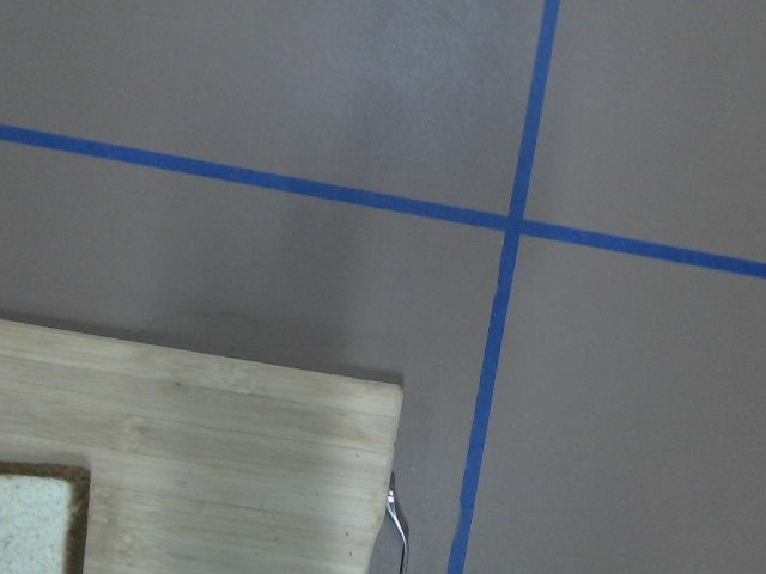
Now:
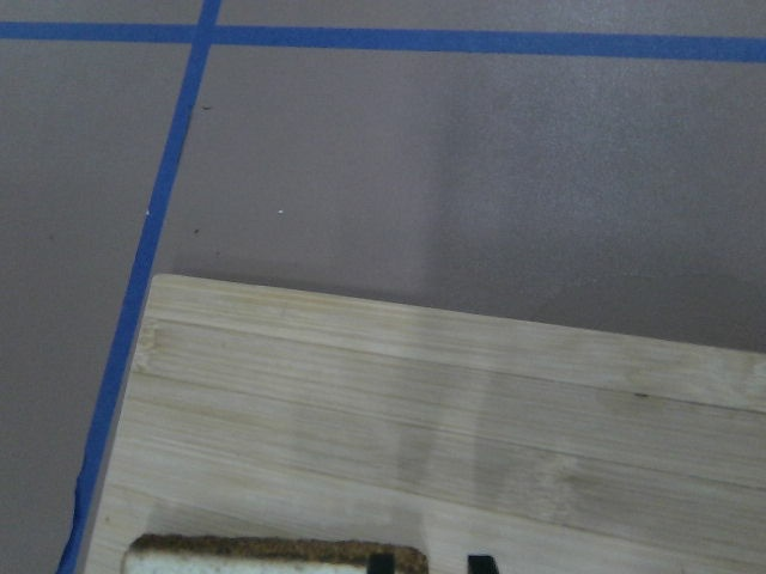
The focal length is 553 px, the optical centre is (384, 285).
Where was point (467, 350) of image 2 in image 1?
[86, 359]
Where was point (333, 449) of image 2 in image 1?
[5, 416]
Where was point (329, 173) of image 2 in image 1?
[9, 234]
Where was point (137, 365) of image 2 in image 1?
out of view
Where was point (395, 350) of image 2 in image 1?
[43, 358]
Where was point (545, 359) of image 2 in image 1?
[129, 364]
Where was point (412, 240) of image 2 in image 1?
[64, 285]
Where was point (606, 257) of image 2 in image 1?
[179, 301]
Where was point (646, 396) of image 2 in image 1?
[180, 384]
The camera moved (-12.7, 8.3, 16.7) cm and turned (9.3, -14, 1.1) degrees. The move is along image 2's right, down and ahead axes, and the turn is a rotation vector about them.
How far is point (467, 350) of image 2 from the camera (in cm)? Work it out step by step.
Same point in image 1: (86, 359)
Lens distortion: small
With the camera's turn undone = (86, 359) rotated by (-9.3, 14, -1.1) degrees = (238, 446)
Disparity in x = 238 - 467 = -229 px
Pixels from centre = 238 - 384 = -146 px
Depth = (focal length * move right - pixels from centre * move ahead) / disparity = (553 * (-12.7) - (-146) * 16.7) / (-229) = (-7023.1 - (-2438.2)) / (-229) = -4584.9 / (-229) = 20.0 cm
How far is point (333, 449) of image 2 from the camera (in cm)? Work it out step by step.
Same point in image 1: (5, 416)
Lens distortion: small
With the camera's turn undone = (5, 416) rotated by (-9.3, 14, -1.1) degrees = (168, 498)
Disparity in x = 168 - 333 = -165 px
Pixels from centre = 168 - 384 = -216 px
Depth = (focal length * move right - pixels from centre * move ahead) / disparity = (553 * (-12.7) - (-216) * 16.7) / (-165) = (-7023.1 - (-3607.2)) / (-165) = -3415.9 / (-165) = 20.7 cm
